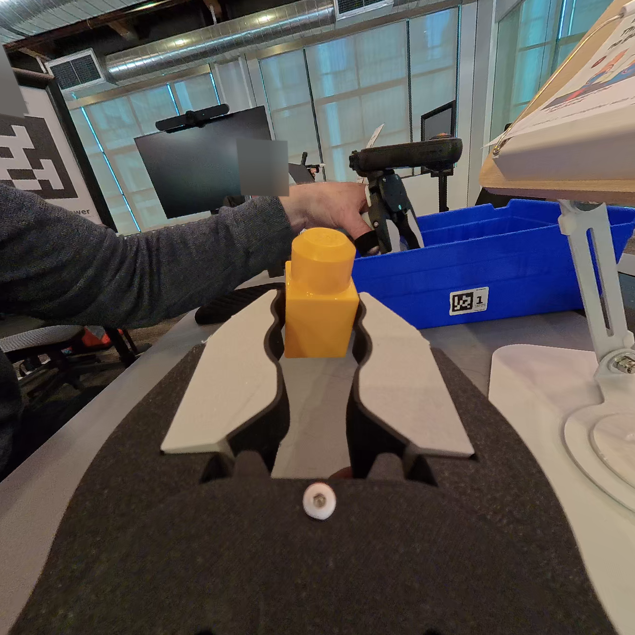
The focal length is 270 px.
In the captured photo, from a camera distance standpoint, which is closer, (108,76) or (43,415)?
(43,415)

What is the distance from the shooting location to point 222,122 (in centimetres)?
319.8

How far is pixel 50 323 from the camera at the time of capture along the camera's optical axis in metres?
0.578

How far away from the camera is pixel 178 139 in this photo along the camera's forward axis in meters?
3.288

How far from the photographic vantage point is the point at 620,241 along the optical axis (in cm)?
25.8

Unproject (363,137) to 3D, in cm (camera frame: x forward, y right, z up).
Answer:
(443.7, 77.4, 299.4)

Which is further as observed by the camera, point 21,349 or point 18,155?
point 18,155

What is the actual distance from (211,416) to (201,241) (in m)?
0.333

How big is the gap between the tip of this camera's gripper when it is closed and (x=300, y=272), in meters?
0.036

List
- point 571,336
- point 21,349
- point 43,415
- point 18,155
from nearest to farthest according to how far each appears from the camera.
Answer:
point 571,336, point 43,415, point 21,349, point 18,155

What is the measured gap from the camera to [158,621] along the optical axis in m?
0.037

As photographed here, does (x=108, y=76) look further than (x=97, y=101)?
No

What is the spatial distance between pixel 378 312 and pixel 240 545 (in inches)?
3.38

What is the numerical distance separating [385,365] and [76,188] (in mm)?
835

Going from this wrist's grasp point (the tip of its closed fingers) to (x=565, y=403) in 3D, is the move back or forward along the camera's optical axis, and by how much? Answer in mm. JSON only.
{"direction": "forward", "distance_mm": 52}

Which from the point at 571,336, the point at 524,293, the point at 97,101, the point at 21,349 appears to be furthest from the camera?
the point at 97,101

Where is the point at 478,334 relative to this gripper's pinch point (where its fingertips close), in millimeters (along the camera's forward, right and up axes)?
(153, 178, -29)

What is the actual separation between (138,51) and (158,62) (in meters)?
0.245

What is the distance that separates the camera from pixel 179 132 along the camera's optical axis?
325.6 cm

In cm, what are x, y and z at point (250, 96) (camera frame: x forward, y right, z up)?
(404.6, -102.2, 336.3)

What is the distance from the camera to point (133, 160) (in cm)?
452.8

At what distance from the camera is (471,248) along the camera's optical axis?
26.7 cm

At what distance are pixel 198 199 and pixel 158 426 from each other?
4.185 meters

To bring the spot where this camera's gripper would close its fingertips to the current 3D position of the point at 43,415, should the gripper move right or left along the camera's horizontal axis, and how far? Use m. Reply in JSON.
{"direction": "left", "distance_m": 0.348}

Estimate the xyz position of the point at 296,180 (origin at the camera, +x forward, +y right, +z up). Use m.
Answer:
(1.420, -0.112, 0.731)

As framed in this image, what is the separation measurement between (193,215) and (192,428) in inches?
218.34

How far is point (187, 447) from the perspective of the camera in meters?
0.061
